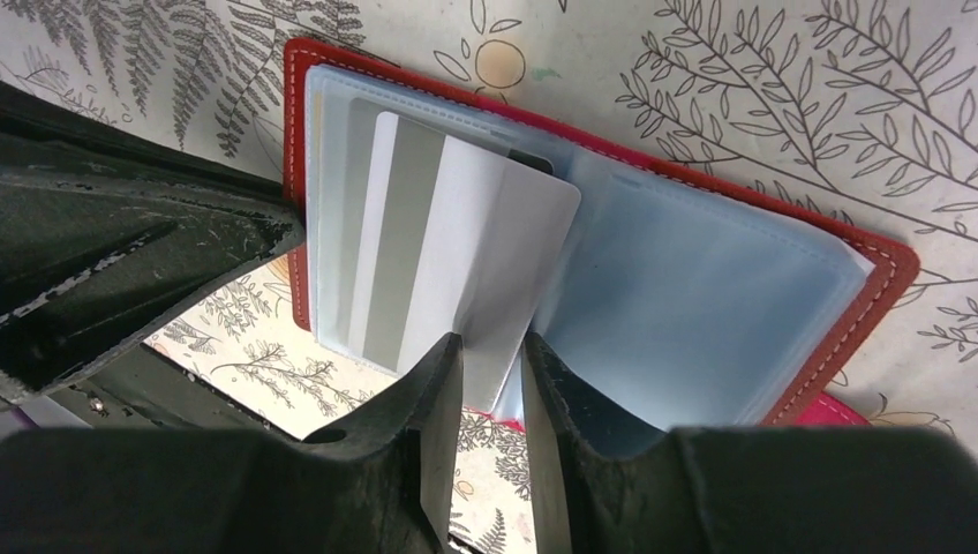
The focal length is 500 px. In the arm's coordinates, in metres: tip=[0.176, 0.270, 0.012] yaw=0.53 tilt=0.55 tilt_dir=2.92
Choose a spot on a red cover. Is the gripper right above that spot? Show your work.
Red cover: at (890, 254)
Where the gripper would land: (491, 344)
Gap right in the picture ≈ 0.089 m
Gap up in the picture ≈ 0.043 m
Picture right, in the arm's axes = (cos(yaw), sin(yaw)) = (cos(0.53), sin(0.53)) = (0.863, 0.506)
Picture up, in the arm's axes = (-sin(yaw), cos(yaw)) = (-0.506, 0.863)
Move = gap right × picture right + gap up × picture up = 0.089 × (0.863, 0.506) + 0.043 × (-0.506, 0.863) = (0.055, 0.082) m
New position = tip + move = (0.176, 0.270) + (0.055, 0.082) = (0.231, 0.352) m
Distance to move = √(0.055² + 0.082²) = 0.099 m
Lined up (within 0.02 m)? 0.099 ≥ 0.02, so no
